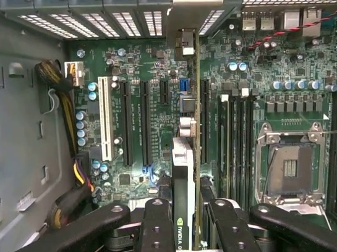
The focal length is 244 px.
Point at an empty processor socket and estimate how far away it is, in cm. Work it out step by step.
Pixel: (294, 169)
Edges: (257, 165), (324, 165)
Size in pixels = 324 − 257 = 67 px
True size ≈ 7.6 cm
Depth = focal length × true size ÷ size in pixels = 244 × 7.6 ÷ 67 = 27.7 cm
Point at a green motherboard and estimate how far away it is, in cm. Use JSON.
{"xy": [294, 76], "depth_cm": 25.7}
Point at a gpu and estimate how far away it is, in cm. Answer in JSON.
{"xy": [182, 163], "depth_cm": 13.1}
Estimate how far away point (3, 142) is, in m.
0.15
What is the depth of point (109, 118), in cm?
24.8
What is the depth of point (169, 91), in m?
0.25
